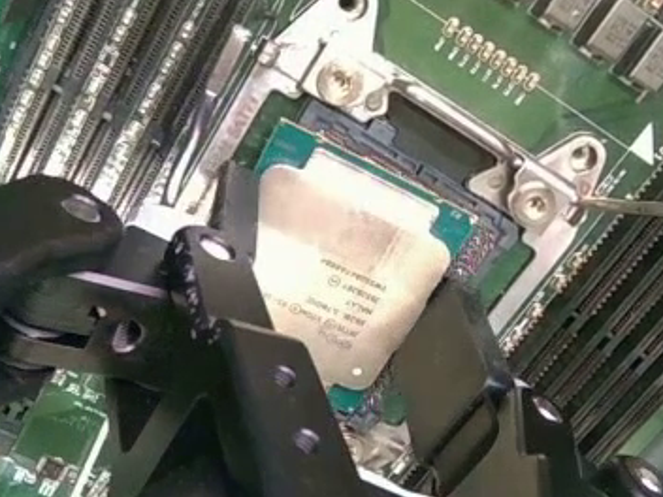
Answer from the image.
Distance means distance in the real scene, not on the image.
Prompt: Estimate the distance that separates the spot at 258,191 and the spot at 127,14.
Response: About 4.0 cm.

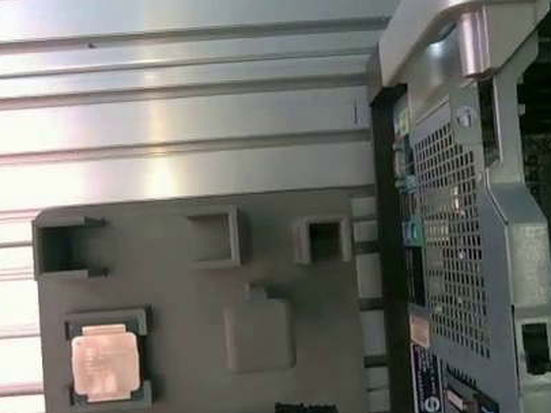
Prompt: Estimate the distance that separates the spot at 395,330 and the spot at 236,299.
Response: About 10.9 cm.

